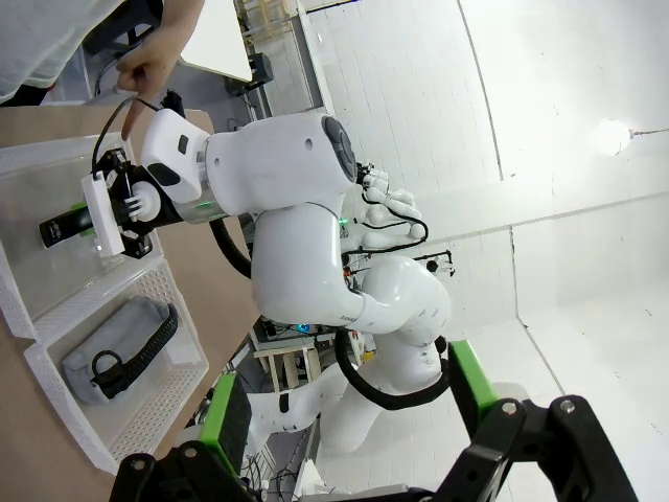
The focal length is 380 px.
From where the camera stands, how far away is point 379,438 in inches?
120.70

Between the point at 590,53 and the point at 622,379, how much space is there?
340.8cm

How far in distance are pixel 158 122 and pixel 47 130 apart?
27.9 centimetres

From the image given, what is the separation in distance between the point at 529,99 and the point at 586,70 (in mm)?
847

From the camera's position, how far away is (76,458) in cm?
36.4

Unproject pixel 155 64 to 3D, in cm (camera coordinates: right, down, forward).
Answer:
(-23.5, -24.9, 40.9)

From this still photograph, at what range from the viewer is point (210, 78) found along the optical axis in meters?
2.931

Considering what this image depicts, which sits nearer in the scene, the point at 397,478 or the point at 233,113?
the point at 397,478

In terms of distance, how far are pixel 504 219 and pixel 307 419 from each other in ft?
12.284

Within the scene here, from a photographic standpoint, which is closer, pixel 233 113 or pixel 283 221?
pixel 283 221

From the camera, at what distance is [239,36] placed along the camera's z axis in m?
1.286

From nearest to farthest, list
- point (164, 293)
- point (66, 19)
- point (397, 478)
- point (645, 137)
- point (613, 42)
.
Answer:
1. point (66, 19)
2. point (164, 293)
3. point (397, 478)
4. point (613, 42)
5. point (645, 137)

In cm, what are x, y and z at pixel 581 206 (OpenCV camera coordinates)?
(283.2, -58.2, 373.3)

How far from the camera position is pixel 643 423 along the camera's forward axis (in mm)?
2043

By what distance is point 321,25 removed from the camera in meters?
3.595

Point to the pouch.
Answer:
[120, 350]

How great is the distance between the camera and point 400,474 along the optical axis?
2611 millimetres

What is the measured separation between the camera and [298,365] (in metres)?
3.223

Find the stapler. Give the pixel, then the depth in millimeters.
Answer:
[63,224], 387 millimeters
